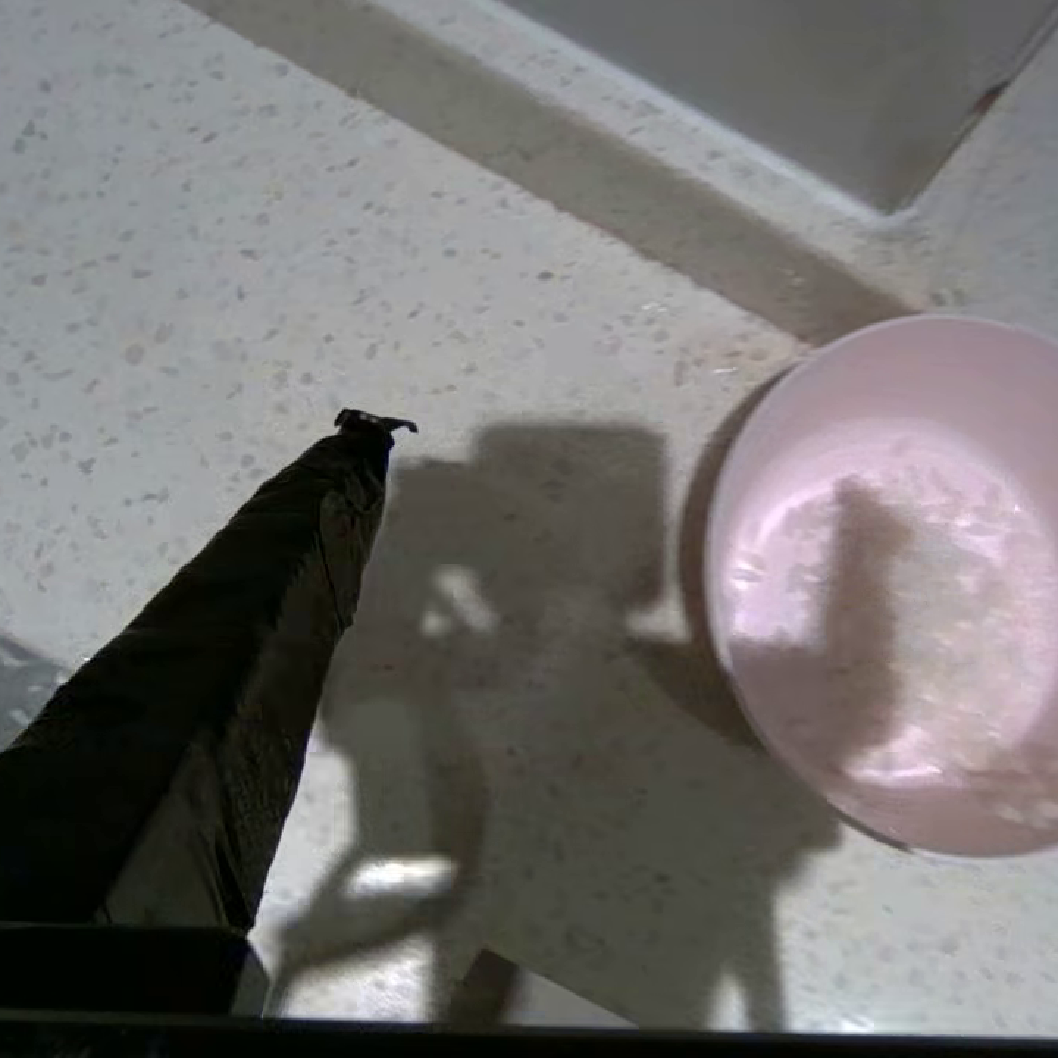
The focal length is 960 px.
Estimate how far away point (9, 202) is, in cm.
24.0
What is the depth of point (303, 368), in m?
0.245
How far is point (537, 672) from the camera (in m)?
0.242
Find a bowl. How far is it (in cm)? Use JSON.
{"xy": [929, 659], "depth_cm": 26.0}
